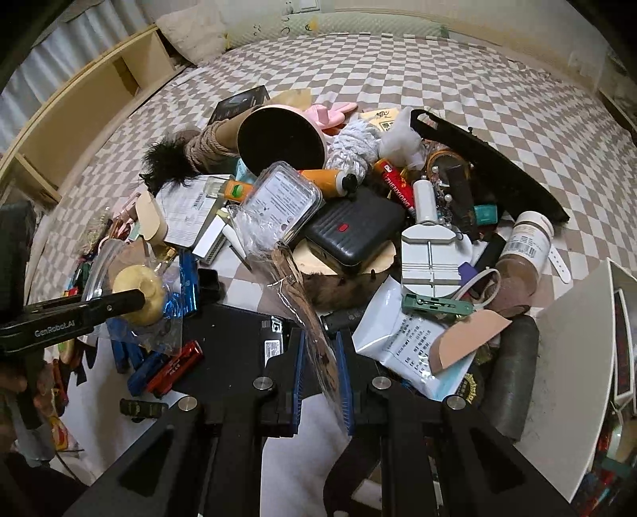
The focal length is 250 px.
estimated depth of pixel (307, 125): 184 mm
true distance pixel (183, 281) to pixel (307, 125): 184 mm
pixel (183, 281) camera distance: 213 mm
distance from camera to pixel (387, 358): 168 mm
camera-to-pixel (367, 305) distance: 191 mm
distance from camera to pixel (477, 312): 157 mm
